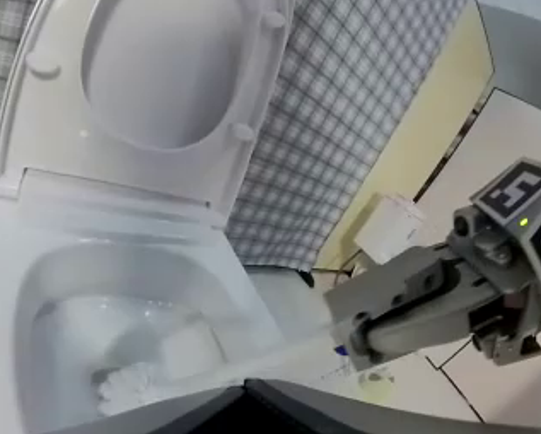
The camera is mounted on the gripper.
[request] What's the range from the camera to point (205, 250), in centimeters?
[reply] ~39.6 cm
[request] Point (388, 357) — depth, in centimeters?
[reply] ~17.6 cm
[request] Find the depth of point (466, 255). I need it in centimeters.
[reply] ~18.8 cm
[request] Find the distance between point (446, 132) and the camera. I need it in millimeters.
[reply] ~1417 mm
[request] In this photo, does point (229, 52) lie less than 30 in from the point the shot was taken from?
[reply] yes
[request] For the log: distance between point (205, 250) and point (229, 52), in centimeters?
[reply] ~32.6 cm
